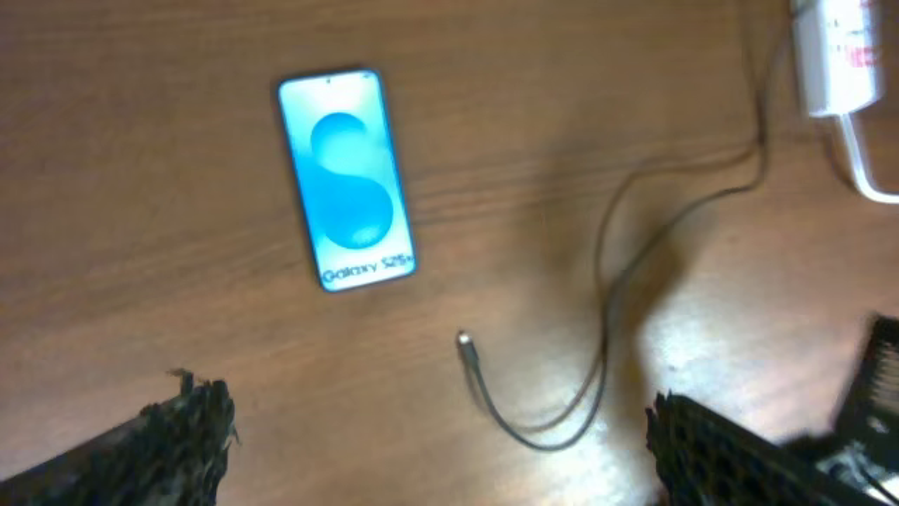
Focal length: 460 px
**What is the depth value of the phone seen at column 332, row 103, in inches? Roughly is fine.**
13in

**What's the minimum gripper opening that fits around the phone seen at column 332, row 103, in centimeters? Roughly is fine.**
7cm

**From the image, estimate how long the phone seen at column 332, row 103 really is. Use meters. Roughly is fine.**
0.16m

